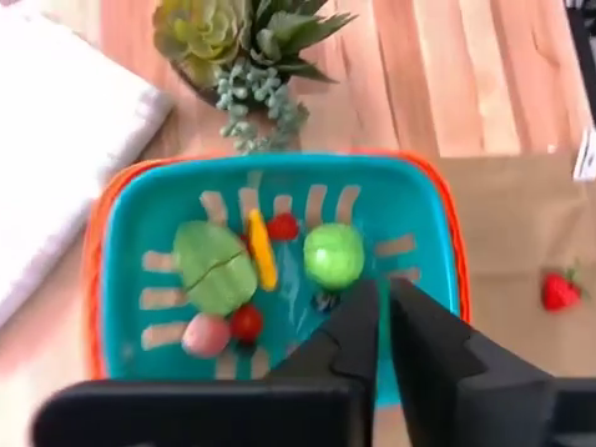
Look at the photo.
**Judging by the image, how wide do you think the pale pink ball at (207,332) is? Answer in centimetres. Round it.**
3 centimetres

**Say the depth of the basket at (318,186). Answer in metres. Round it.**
0.30 metres

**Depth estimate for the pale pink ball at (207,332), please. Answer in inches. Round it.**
12 inches

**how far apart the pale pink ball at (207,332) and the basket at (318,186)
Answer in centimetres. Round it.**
14 centimetres

